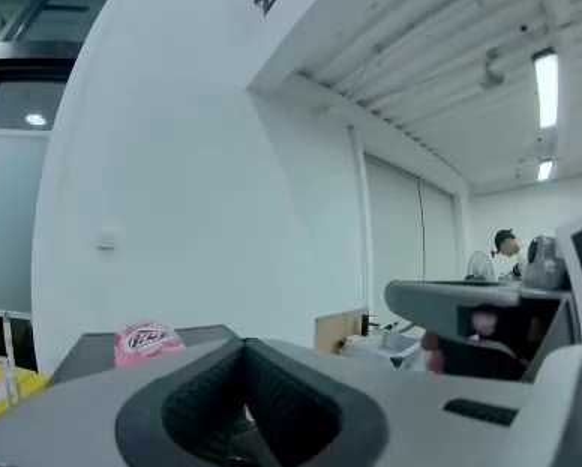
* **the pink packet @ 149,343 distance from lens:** 55.7 cm
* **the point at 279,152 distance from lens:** 157.8 cm
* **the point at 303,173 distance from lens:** 169.5 cm
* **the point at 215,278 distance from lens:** 120.5 cm
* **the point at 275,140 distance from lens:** 156.9 cm
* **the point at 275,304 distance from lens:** 142.3 cm
